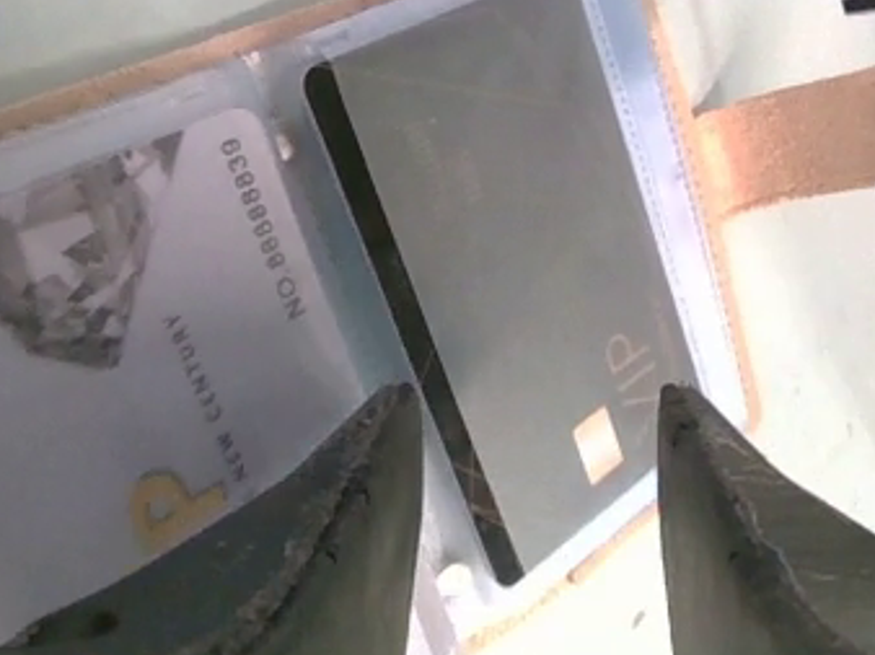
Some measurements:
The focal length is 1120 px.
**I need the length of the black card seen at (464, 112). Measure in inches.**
3.4 inches

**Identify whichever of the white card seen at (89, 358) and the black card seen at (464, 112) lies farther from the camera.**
The black card

